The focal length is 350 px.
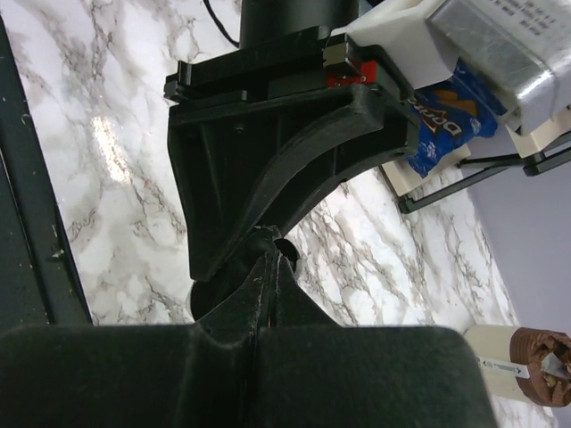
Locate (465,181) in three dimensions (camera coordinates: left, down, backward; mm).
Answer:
(-292, -57, -574)

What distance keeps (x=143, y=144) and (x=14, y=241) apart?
16.4 cm

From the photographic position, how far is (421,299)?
585mm

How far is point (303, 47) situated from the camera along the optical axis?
12.3 centimetres

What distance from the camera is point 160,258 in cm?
39.3

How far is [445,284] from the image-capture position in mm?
623

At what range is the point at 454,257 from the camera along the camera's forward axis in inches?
25.73

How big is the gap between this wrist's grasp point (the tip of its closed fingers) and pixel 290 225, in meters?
0.042

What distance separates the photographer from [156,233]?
1.305 feet

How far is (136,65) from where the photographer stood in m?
0.431

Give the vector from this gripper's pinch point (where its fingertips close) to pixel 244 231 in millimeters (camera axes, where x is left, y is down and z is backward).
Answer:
(14, -12, -13)

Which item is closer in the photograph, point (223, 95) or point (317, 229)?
point (223, 95)

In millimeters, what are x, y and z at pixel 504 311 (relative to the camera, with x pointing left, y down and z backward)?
(-432, 191, -692)

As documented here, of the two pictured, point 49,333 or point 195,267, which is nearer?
point 49,333

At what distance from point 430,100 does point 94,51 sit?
20.89 inches

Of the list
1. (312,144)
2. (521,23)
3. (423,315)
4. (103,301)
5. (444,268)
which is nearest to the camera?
(521,23)

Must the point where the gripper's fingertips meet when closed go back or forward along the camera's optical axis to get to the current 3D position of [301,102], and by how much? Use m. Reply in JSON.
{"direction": "back", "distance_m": 0.024}

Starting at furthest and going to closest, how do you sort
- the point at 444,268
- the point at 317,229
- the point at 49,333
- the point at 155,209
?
the point at 444,268
the point at 317,229
the point at 155,209
the point at 49,333

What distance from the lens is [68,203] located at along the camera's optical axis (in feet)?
1.182

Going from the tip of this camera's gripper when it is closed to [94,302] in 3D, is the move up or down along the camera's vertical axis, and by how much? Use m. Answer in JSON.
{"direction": "down", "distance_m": 0.068}

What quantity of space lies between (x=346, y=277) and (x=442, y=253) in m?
0.230

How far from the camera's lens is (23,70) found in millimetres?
368

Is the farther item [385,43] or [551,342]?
[551,342]

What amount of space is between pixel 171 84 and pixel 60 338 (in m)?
0.142

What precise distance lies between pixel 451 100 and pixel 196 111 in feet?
2.054

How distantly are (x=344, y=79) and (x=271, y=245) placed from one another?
9.0cm

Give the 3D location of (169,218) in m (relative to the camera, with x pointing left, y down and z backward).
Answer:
(0.138, 0.002, -0.409)
